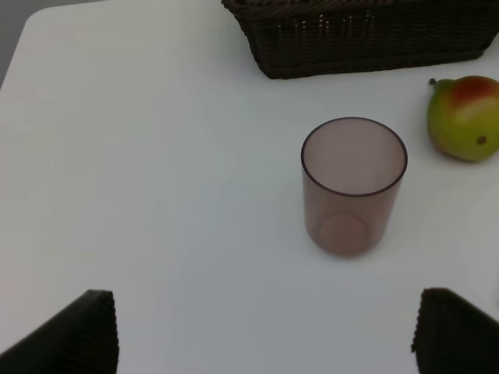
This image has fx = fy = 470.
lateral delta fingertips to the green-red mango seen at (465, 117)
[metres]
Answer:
Right: 0.176 metres
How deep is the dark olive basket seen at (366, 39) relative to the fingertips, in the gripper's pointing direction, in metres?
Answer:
0.378 metres
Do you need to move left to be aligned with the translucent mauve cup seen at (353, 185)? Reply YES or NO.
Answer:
NO
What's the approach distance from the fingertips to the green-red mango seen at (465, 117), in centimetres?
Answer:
29.1 centimetres
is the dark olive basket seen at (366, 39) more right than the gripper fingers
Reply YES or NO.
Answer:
YES
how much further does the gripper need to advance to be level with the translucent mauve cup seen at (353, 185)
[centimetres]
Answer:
24.7 centimetres
